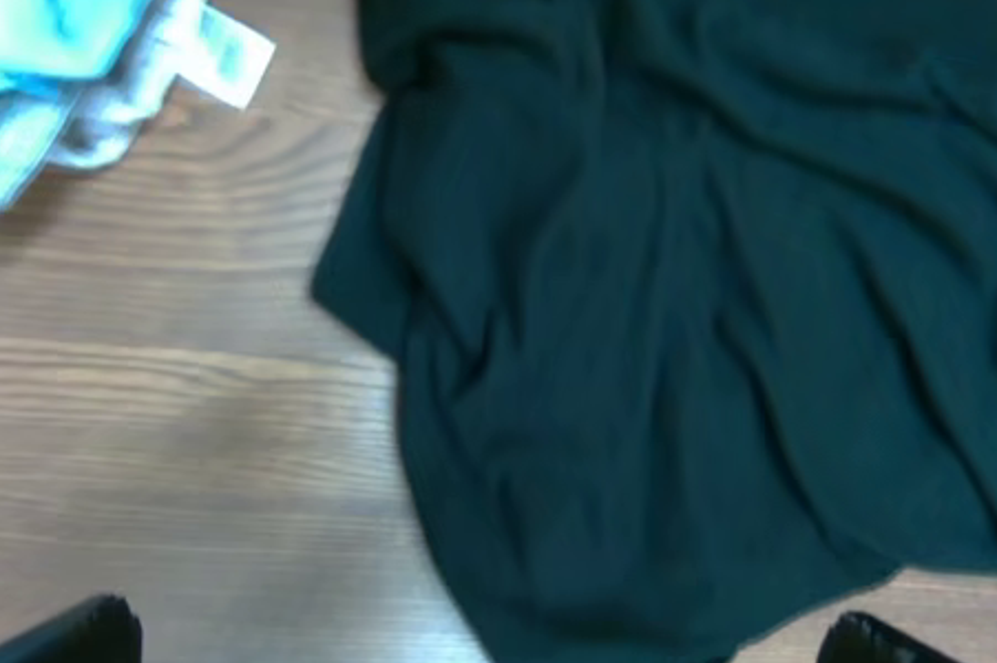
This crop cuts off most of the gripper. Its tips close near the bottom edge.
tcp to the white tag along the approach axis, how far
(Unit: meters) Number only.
0.323
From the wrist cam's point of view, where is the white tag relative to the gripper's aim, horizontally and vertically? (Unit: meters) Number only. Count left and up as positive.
[0.128, 0.064]
